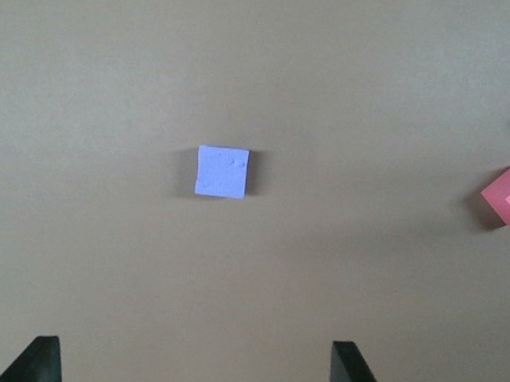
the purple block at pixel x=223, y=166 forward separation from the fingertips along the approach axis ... 40 cm
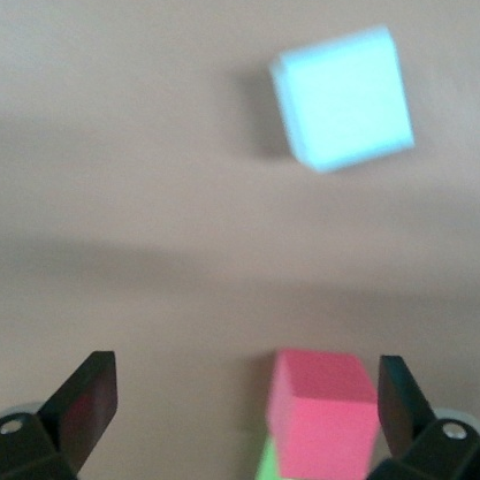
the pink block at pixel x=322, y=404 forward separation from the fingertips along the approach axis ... 10 cm
